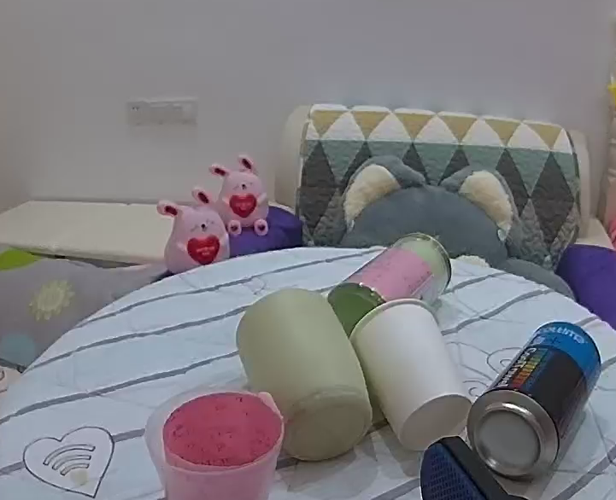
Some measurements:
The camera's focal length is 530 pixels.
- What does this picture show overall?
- Several cups, cans and containers sit on a round table with a striped, heart-patterned cover, with pink bunny figures and a grey plush toy behind it.
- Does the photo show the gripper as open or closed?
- The photo doesn't show enough of the gripper to tell whether it is open or closed.
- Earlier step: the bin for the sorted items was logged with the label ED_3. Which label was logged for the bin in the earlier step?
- The bin was logged with the label ED_3.
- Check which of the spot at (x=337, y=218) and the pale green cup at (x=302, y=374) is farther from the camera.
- The spot at (x=337, y=218).
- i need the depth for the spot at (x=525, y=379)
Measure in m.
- 0.300 m.
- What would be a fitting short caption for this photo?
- Cups and cans on a patterned table
